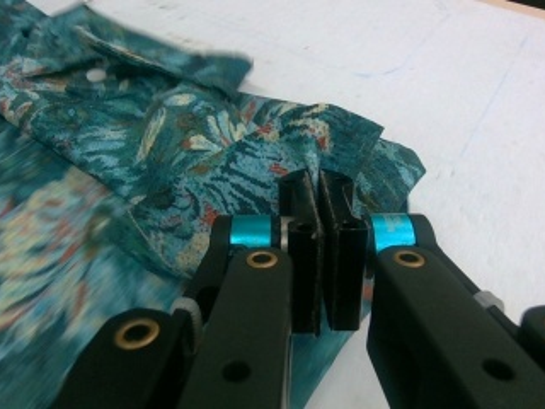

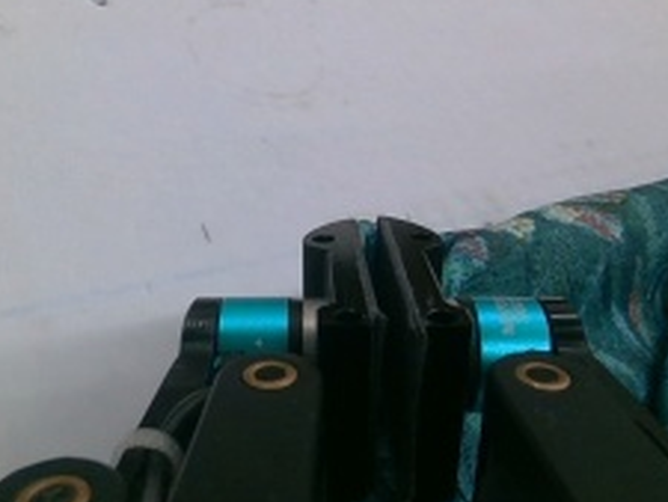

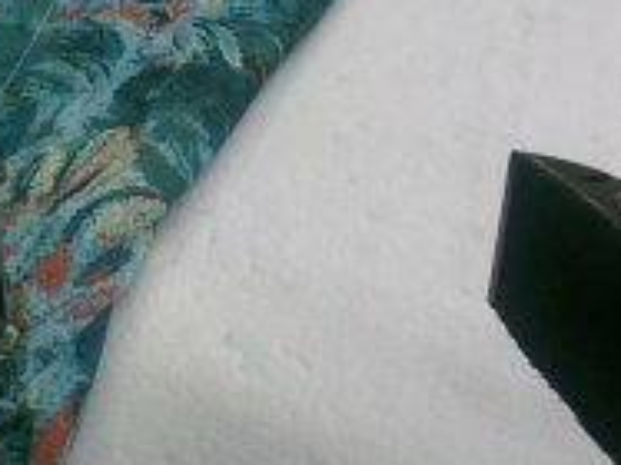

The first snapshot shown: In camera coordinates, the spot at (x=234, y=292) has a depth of 6.4 centimetres.
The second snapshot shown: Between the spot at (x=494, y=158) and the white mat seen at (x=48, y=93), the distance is 15.0 centimetres.
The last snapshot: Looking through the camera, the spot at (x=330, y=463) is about 13.9 centimetres away.
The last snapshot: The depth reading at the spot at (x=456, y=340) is 16.0 centimetres.
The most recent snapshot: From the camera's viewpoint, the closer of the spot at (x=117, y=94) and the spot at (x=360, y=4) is the spot at (x=117, y=94).
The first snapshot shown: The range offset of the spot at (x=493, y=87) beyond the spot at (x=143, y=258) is 10.6 centimetres.
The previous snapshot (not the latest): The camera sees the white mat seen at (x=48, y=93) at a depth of 18.2 centimetres.
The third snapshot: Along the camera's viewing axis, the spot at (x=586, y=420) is 9.4 centimetres out.
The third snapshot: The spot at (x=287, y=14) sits 20.9 centimetres from the camera.
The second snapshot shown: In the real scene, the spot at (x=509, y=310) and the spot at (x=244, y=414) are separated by 4.3 centimetres, point to point.
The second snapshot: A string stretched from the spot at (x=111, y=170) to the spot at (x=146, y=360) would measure 5.8 centimetres.
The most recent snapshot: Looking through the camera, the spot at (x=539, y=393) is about 15.3 centimetres away.
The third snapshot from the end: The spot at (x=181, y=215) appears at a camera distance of 16.2 centimetres.
